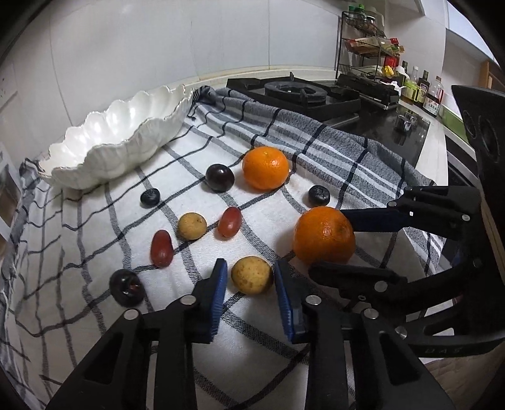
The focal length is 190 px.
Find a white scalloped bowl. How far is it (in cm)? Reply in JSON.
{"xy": [104, 154], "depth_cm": 15.0}
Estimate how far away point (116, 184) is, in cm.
20.9
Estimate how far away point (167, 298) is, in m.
0.121
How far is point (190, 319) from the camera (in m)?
0.071
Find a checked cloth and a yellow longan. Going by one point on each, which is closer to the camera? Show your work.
Checked cloth: pixel (268, 217), depth ≈ 16.9 cm
Yellow longan: pixel (252, 275), depth ≈ 11.3 cm
Depths: 11.3 < 16.9
Closer: yellow longan
